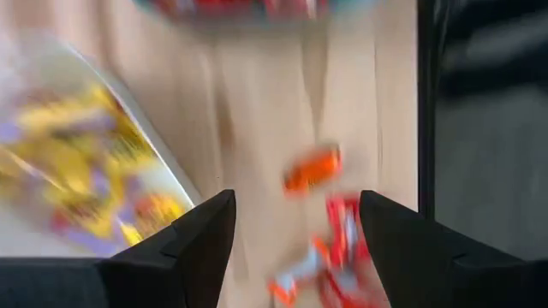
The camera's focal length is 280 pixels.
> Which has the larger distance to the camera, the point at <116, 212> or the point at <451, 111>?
point at <451, 111>
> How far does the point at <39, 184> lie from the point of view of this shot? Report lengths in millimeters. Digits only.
229
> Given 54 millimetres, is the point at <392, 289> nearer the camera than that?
No
